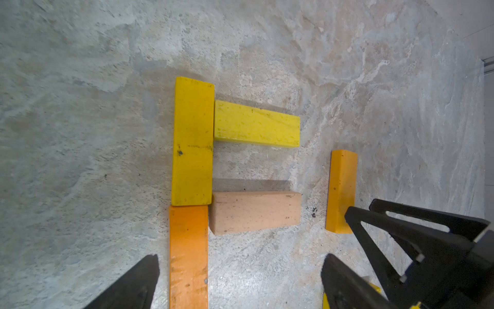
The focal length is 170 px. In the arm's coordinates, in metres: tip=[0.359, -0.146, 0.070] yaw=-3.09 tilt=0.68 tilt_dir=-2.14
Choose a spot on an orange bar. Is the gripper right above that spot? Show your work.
Orange bar: at (188, 257)
Spot straight below the gripper: (216, 235)
Gap right in the picture ≈ -0.021 m
Gap up in the picture ≈ -0.013 m
Picture right, in the arm's axes = (cos(yaw), sin(yaw)) = (cos(-3.09), sin(-3.09)) = (-0.999, -0.052)
Picture up, in the arm's axes = (-sin(yaw), cos(yaw)) = (0.052, -0.999)
Move = gap right · picture right + gap up · picture up = -0.021 · (-0.999, -0.052) + (-0.013) · (0.052, -0.999) = (0.020, 0.014) m
New position = tip + move = (0.359, -0.146) + (0.020, 0.014) = (0.379, -0.132) m
Distance to move = √(0.020² + 0.014²) = 0.024 m
Lined up (within 0.02 m)? 0.024 ≥ 0.02, so no
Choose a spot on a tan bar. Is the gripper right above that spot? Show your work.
Tan bar: at (255, 212)
Spot straight below the gripper: (216, 235)
Gap right in the picture ≈ 0.034 m
Gap up in the picture ≈ 0.013 m
Picture right, in the arm's axes = (cos(yaw), sin(yaw)) = (cos(-3.09), sin(-3.09)) = (-0.999, -0.052)
Picture up, in the arm's axes = (-sin(yaw), cos(yaw)) = (0.052, -0.999)
Move = gap right · picture right + gap up · picture up = 0.034 · (-0.999, -0.052) + 0.013 · (0.052, -0.999) = (-0.033, -0.015) m
New position = tip + move = (0.359, -0.146) + (-0.033, -0.015) = (0.326, -0.161) m
Distance to move = √((-0.033)² + (-0.015)²) = 0.036 m
Lined up (within 0.02 m)? 0.036 ≥ 0.02, so no
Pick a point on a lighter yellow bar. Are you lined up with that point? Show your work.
Lighter yellow bar: at (256, 124)
Spot straight below the gripper: (216, 235)
Gap right in the picture ≈ 0.034 m
Gap up in the picture ≈ 0.084 m
Picture right, in the arm's axes = (cos(yaw), sin(yaw)) = (cos(-3.09), sin(-3.09)) = (-0.999, -0.052)
Picture up, in the arm's axes = (-sin(yaw), cos(yaw)) = (0.052, -0.999)
Move = gap right · picture right + gap up · picture up = 0.034 · (-0.999, -0.052) + 0.084 · (0.052, -0.999) = (-0.030, -0.086) m
New position = tip + move = (0.359, -0.146) + (-0.030, -0.086) = (0.329, -0.232) m
Distance to move = √((-0.030)² + (-0.086)²) = 0.091 m
Lined up (within 0.02 m)? 0.091 ≥ 0.02, so no
